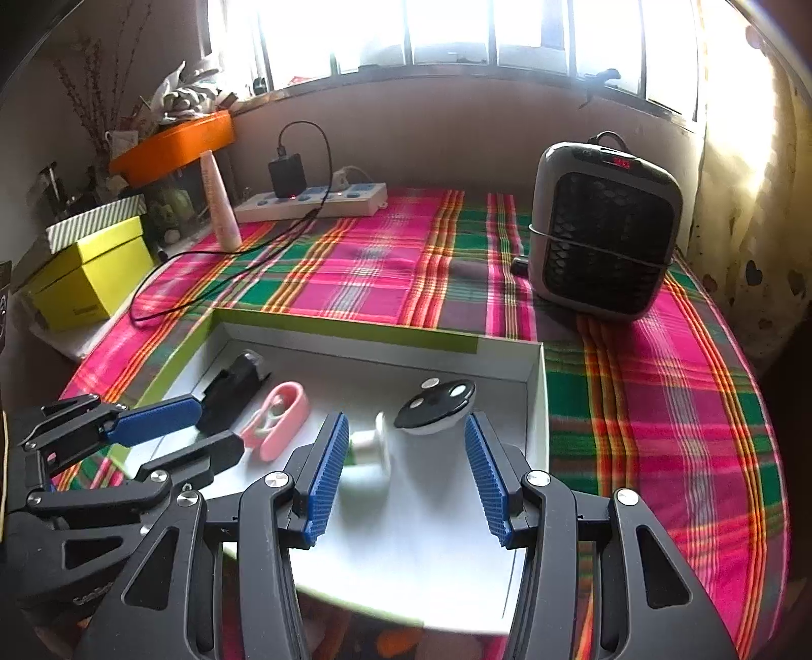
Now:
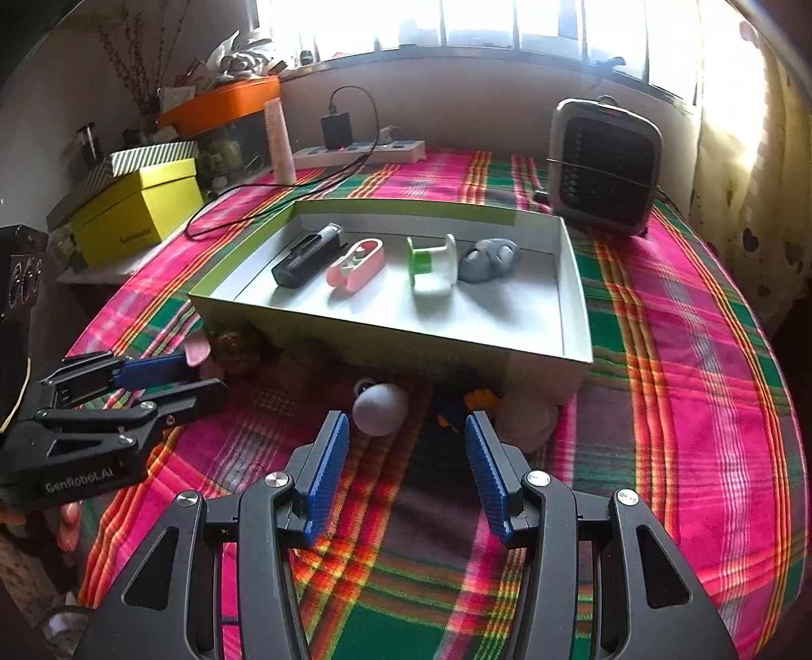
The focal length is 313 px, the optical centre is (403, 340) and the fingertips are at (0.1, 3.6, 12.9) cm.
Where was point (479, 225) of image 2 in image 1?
[431, 353]
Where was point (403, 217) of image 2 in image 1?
[335, 339]
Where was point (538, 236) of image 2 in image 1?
[508, 367]
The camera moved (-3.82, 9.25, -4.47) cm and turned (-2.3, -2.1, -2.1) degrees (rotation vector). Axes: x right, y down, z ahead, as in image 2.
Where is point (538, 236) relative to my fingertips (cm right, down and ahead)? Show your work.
Same point in image 1: (508, 367)
Lens distortion: too large to triangulate
Depth by eye ≈ 22.2 cm
Right of the camera ≈ 10.7 cm
Down from the camera ≈ -8.3 cm
From the fingertips = (right, down, depth) - fingertips = (10.7, -8.3, 22.2) - (0.1, 3.6, 12.9) = (10.6, -11.9, 9.3) cm
Between the fingers? no
